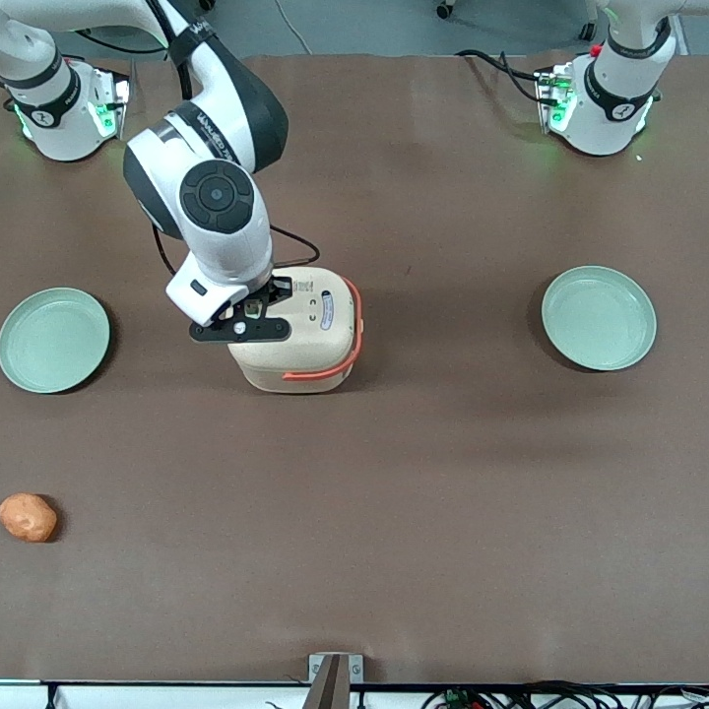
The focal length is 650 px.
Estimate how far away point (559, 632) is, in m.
0.97
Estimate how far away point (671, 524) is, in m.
1.03
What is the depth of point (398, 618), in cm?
98.7
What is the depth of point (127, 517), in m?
1.05
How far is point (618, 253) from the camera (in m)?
1.20
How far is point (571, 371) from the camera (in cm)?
111.3
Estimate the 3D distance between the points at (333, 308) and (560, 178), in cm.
60.5
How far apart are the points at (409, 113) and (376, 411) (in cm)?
62.3
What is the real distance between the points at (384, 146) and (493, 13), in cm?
160.4
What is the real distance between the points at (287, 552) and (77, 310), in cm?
57.2
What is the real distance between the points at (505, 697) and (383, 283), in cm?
69.7
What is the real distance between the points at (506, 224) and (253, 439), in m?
0.62
